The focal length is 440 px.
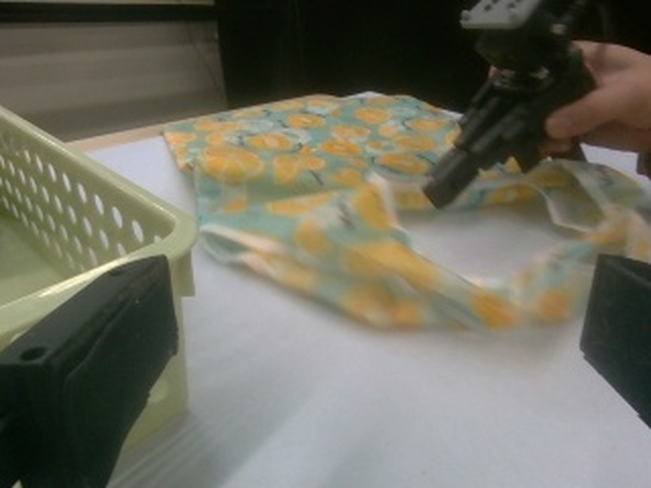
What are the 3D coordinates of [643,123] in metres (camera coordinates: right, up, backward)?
(0.222, 0.085, -0.301)

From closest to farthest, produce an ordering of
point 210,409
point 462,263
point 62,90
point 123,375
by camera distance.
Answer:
point 123,375 → point 210,409 → point 462,263 → point 62,90

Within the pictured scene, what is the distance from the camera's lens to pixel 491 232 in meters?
0.318

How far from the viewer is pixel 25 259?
25.5cm

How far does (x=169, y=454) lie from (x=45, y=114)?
61.98 inches

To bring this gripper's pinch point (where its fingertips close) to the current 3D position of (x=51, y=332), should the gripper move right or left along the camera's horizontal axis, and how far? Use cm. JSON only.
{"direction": "left", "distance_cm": 5.3}

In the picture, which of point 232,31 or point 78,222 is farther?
point 232,31

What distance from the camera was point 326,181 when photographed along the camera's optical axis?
14.25 inches

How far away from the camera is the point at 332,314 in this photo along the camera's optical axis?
233mm

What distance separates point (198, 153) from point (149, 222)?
0.248 meters

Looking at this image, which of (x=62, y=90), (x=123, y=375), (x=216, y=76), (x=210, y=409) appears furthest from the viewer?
(x=216, y=76)

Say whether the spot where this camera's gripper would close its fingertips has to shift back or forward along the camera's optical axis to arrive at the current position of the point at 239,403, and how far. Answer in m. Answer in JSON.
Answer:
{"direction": "forward", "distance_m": 0.070}

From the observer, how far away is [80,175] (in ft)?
0.598

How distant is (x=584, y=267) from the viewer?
0.258 metres

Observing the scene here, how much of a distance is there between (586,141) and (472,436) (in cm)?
26.8

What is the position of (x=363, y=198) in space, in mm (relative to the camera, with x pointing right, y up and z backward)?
(27, 33, -318)

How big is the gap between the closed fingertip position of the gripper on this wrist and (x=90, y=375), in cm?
6.7

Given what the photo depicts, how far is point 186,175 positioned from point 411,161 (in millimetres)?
205

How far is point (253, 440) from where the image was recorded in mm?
168

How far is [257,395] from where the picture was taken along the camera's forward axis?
0.609 feet

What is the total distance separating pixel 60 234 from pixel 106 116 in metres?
1.542

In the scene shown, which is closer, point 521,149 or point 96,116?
point 521,149

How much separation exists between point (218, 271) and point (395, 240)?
0.111 m

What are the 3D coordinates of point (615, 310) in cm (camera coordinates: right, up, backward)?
(5.2, -1.2, -7.7)

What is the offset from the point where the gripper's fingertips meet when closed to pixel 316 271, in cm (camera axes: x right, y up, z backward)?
(-1.8, -1.0, -14.4)

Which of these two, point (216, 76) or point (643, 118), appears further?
point (216, 76)

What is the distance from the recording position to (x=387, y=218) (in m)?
0.308
